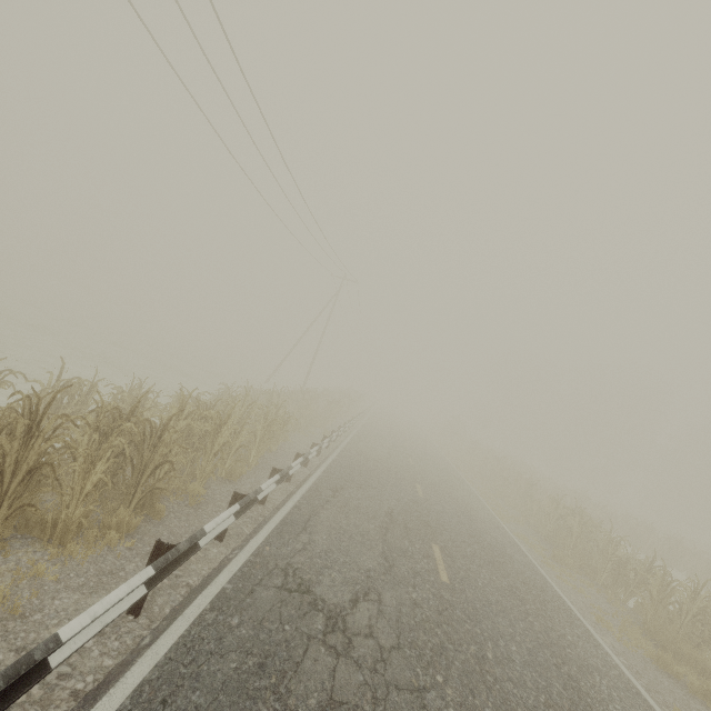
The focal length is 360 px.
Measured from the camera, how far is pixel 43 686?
3.07 m

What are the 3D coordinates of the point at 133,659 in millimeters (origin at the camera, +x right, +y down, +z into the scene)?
(-2164, 2966, 3471)

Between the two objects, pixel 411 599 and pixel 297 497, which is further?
pixel 297 497

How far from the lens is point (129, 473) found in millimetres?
7254

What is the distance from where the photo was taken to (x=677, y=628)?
28.8ft

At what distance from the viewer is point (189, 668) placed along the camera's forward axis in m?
3.54

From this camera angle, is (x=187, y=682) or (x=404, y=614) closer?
(x=187, y=682)

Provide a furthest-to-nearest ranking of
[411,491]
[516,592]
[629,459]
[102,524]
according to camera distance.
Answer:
[629,459], [411,491], [516,592], [102,524]

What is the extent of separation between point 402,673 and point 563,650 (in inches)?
160

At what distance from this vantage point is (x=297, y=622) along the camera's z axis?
15.2 ft

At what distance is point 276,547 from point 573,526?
12.3 metres

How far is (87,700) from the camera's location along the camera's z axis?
3027 millimetres

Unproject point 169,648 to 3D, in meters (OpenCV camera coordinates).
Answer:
(-1.93, 3.03, 3.69)

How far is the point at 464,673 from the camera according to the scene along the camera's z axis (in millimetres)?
4797

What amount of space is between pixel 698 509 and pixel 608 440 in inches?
417

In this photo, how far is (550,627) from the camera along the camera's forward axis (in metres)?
7.13

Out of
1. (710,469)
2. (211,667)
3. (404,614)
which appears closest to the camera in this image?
(211,667)

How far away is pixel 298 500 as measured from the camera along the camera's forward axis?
28.5 ft

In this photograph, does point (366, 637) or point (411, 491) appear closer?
point (366, 637)

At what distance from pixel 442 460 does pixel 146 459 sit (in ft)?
74.1
